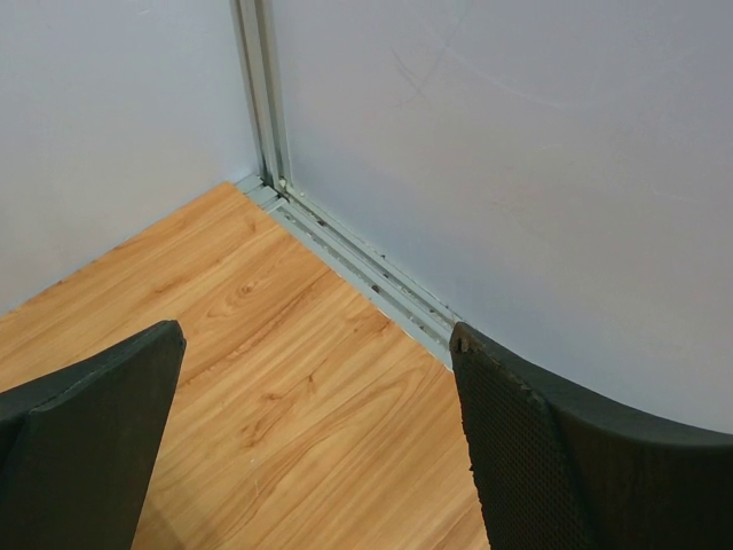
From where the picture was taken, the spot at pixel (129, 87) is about 44.8 centimeters away.
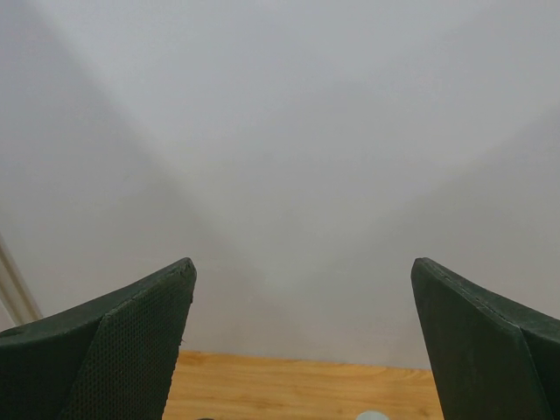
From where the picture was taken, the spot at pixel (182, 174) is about 54.7 centimeters away.
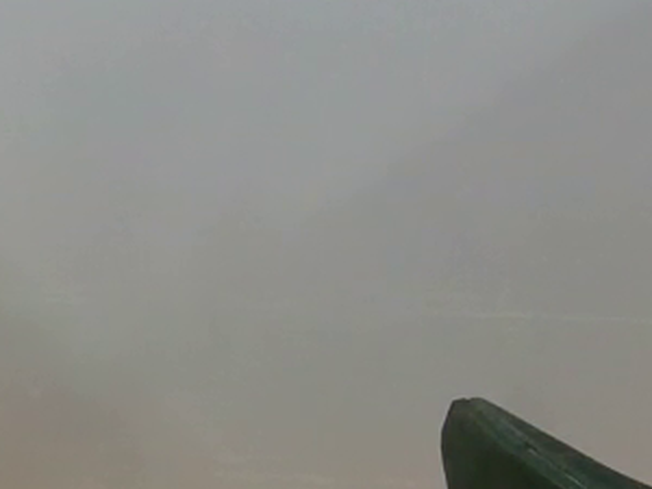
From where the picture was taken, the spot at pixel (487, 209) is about 49.2 centimeters away.
